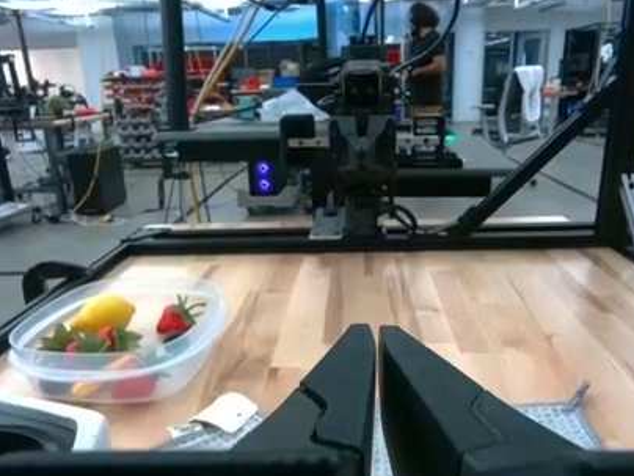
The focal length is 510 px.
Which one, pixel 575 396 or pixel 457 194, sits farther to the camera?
pixel 457 194

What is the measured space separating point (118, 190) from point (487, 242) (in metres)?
3.415

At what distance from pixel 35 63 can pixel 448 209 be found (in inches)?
175.64

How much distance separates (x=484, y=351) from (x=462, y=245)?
275 mm

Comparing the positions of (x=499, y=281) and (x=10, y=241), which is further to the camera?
(x=10, y=241)

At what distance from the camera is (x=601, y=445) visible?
15.65 inches

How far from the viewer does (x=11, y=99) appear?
3.843 m

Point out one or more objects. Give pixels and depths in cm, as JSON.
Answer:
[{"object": "strawberry", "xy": [181, 316], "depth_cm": 51.5}]

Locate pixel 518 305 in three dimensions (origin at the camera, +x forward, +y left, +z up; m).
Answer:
(0.609, -0.245, -0.082)

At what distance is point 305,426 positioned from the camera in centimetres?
6.3

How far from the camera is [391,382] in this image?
0.085 meters

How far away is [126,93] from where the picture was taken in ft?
13.117

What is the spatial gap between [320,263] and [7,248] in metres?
2.646

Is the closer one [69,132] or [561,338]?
[561,338]

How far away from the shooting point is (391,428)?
87 millimetres

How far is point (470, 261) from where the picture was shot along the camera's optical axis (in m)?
0.733

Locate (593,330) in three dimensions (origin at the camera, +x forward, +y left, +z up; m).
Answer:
(0.550, -0.308, -0.103)

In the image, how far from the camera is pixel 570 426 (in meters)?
0.419
